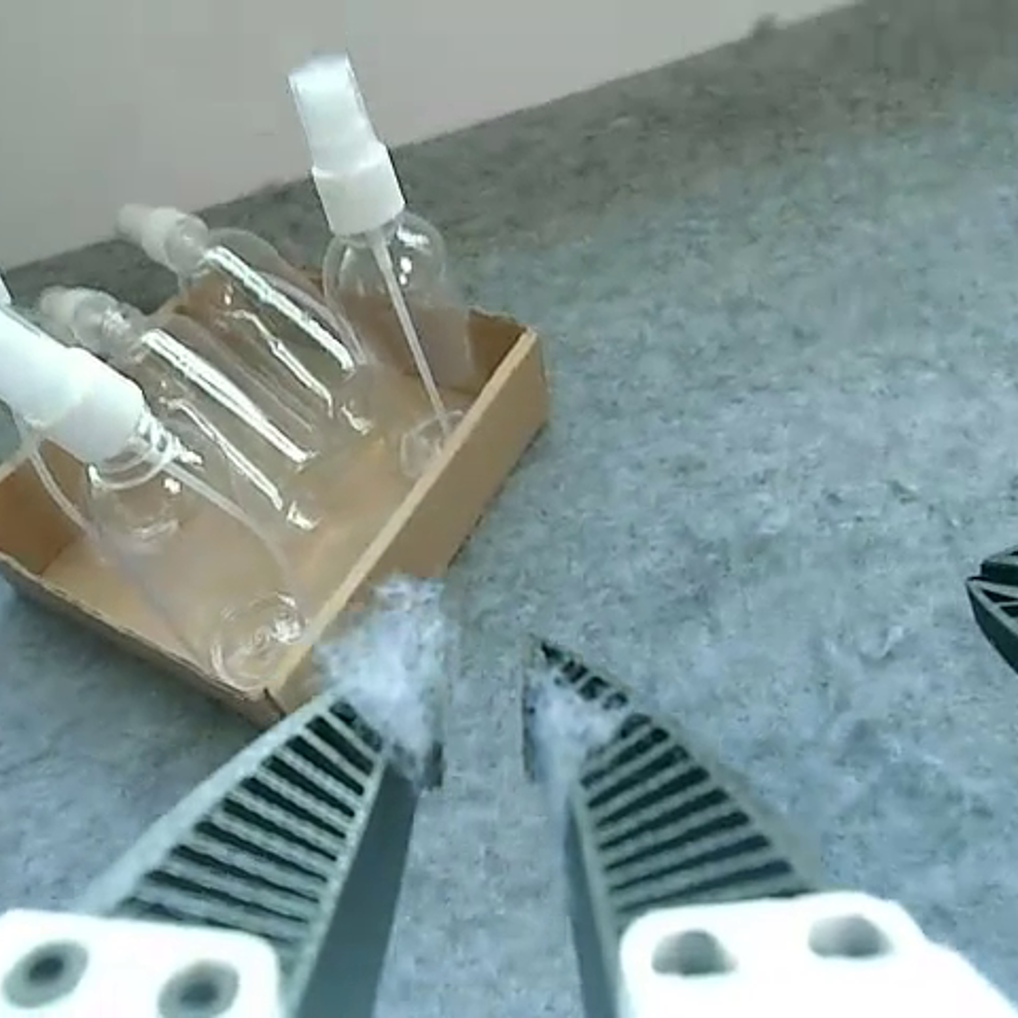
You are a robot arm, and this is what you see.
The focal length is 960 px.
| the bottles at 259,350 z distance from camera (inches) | 14.0 |
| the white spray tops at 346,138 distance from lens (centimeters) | 26.4 |
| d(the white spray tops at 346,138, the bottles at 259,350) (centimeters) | 11.0 |
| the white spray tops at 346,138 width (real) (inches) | 0.7 |
